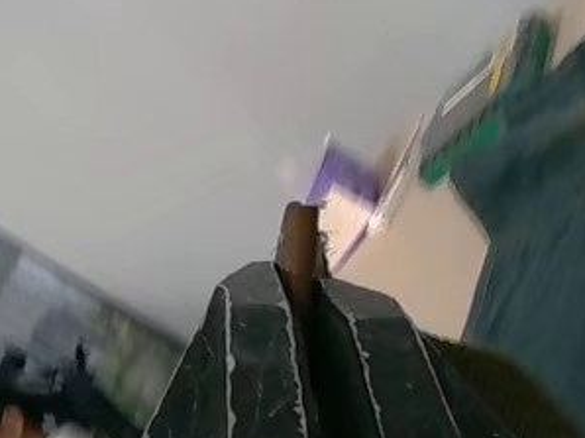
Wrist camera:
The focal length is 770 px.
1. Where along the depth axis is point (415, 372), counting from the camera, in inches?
About 2.9 in from the camera.
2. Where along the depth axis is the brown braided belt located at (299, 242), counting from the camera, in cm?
It's roughly 9.1 cm from the lens.
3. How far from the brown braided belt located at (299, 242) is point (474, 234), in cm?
About 48.0 cm.
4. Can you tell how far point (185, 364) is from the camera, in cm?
About 7.6 cm from the camera.
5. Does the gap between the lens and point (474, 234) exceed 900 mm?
No
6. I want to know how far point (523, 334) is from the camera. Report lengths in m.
0.418 m, roughly.
